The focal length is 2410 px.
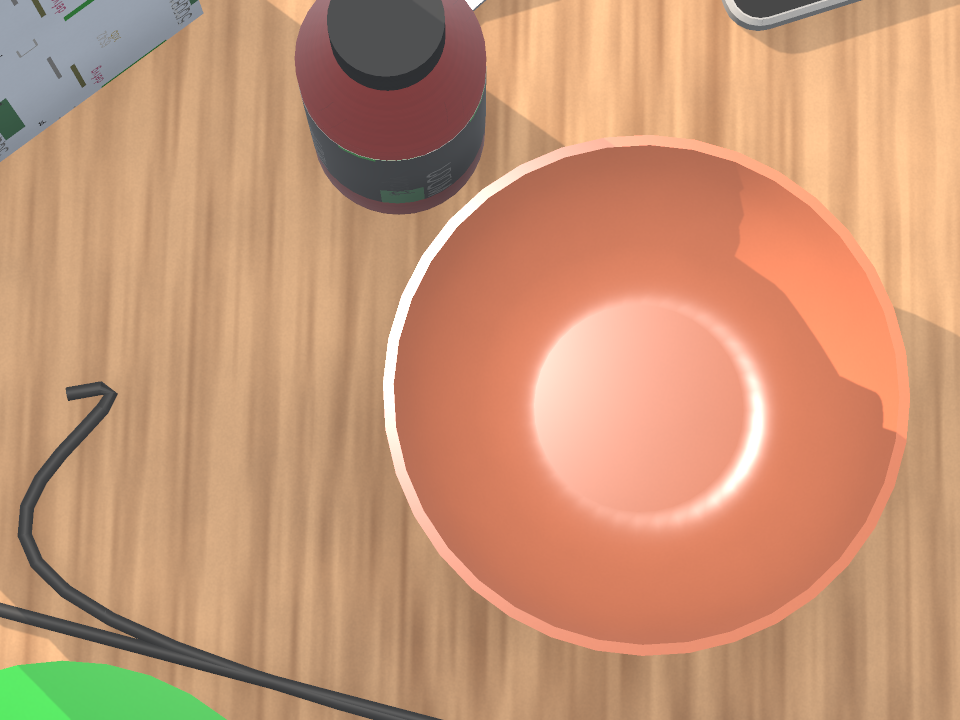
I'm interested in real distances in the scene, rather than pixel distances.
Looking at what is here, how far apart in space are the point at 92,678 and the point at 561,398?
7.10 inches

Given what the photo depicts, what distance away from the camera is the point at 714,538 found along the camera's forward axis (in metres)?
0.692

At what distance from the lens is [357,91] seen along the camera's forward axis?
0.627m

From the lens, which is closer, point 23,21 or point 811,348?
point 23,21

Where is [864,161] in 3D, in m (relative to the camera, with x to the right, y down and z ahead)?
(0.114, -0.059, 0.718)

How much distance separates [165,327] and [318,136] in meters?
0.083

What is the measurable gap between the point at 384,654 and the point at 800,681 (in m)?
0.120

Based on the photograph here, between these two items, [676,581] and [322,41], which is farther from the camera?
[676,581]

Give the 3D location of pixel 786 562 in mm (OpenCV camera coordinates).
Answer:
(86, 57, 677)

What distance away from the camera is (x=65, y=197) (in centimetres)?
71.6

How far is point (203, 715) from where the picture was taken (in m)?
0.580

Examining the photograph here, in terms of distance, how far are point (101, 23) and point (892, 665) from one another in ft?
0.949

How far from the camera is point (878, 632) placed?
0.695 m

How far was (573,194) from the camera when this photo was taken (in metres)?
0.693

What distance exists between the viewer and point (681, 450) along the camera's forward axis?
69.9cm

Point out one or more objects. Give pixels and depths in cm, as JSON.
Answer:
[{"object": "bottle", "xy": [394, 98], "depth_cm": 62.6}]

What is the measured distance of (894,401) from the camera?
67.1 centimetres

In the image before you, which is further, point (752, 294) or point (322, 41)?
point (752, 294)
